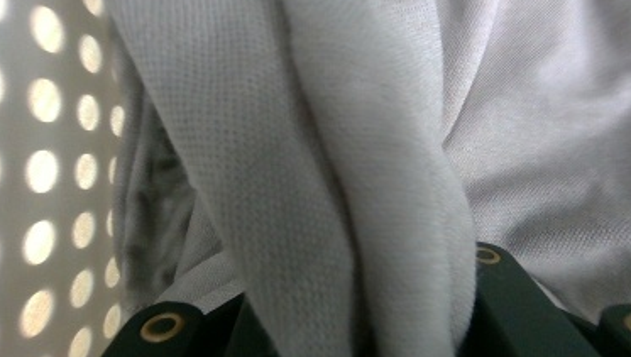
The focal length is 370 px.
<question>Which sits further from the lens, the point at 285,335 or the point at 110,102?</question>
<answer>Between the point at 285,335 and the point at 110,102, the one that lies farther from the camera is the point at 110,102.</answer>
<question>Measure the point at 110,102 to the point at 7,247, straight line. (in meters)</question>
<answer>The direct distance between the point at 110,102 and the point at 7,247 works out to 0.056 metres.</answer>
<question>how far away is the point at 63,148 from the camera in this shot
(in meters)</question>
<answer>Relative to the camera, the point at 63,148 sits at a depth of 0.121 metres.</answer>
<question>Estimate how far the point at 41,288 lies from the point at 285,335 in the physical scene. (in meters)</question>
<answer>The distance separating the point at 285,335 and the point at 41,288 is roughly 0.105 metres.</answer>
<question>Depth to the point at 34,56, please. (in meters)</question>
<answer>In this image, the depth of the point at 34,56 is roughly 0.120 metres.</answer>
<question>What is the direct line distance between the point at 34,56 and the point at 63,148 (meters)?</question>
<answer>Going straight from the point at 34,56 to the point at 63,148 covers 0.030 metres.</answer>
